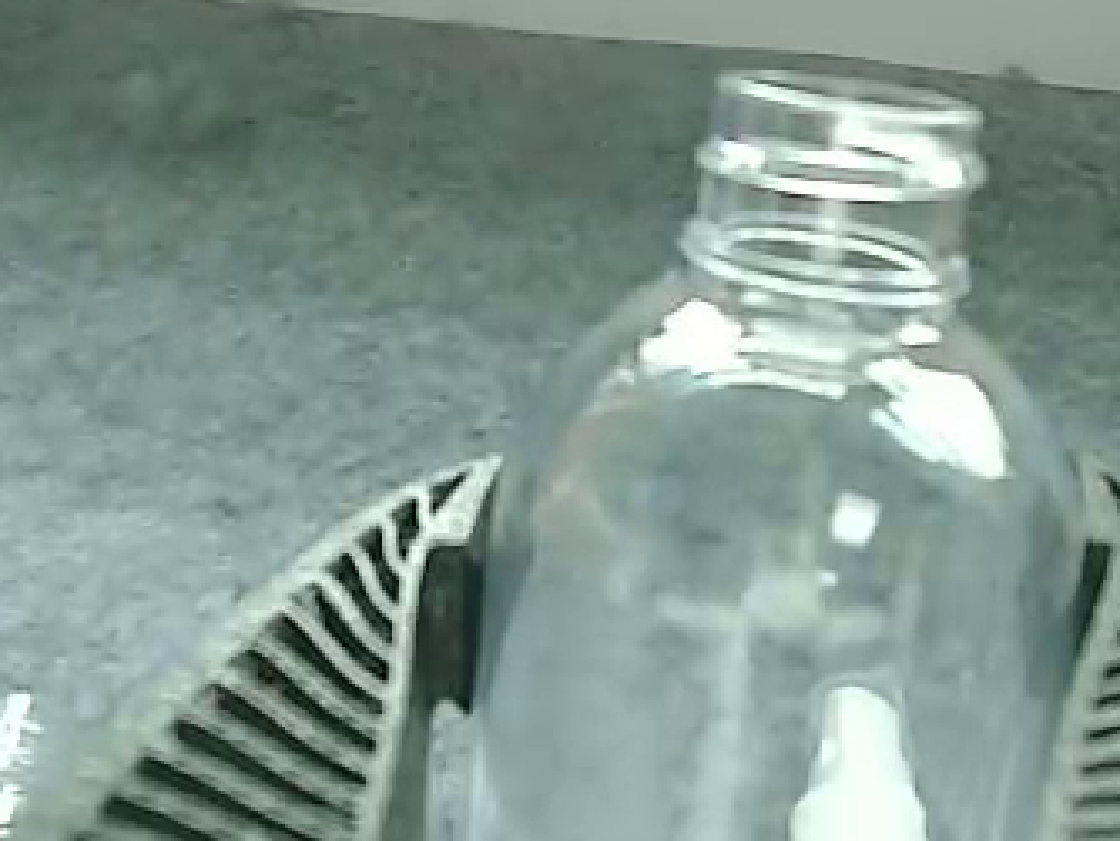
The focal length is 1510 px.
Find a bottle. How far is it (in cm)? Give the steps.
Location: (796, 541)
Edge pixels: (498, 533), (1077, 559)
Apparent size = sqrt((1077 - 498)^2 + (559 - 533)^2) = 580 px
Actual size ≈ 5.2 cm
Distance from the camera = focal length * actual size / apparent size = 1510 * 5.2 / 580 = 13.5 cm
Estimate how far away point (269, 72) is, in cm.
47.7
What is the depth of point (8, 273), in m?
0.382
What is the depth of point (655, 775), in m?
0.128
